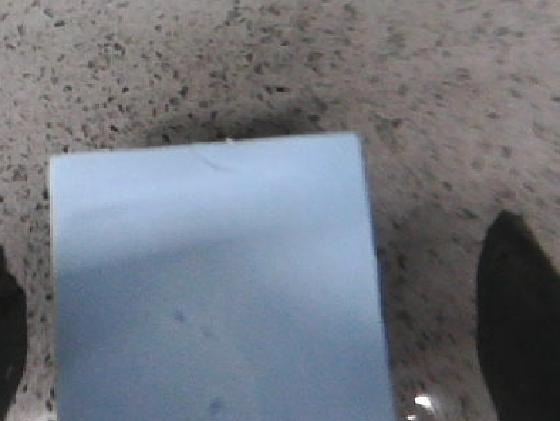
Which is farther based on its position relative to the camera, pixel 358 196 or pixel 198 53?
pixel 198 53

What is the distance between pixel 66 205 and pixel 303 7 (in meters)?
0.097

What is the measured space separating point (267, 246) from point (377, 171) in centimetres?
7.0

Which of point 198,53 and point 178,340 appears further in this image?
point 198,53

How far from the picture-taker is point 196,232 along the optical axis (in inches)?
5.10

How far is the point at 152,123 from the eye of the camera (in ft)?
0.623

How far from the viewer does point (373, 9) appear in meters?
0.194

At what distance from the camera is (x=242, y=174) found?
131 millimetres

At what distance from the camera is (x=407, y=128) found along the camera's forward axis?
0.630ft

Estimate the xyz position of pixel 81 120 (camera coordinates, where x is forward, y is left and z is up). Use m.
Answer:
(0.189, 0.054, 0.025)

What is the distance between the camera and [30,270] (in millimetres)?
186

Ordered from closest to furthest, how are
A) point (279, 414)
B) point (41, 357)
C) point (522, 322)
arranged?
1. point (522, 322)
2. point (279, 414)
3. point (41, 357)

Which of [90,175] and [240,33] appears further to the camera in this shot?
[240,33]

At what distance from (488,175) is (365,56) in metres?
0.047

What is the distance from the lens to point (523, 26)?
19.5cm

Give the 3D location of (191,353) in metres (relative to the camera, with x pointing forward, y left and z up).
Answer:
(0.128, 0.016, -0.025)

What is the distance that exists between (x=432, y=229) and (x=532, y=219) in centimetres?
2.7

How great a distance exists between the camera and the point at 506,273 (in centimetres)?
10.0

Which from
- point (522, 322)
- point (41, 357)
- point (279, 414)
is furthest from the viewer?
point (41, 357)

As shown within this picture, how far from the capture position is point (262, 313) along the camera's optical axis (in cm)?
12.9

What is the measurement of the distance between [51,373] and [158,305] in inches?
2.86

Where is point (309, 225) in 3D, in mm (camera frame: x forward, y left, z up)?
(131, -5, -3)

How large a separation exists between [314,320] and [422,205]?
0.073 metres
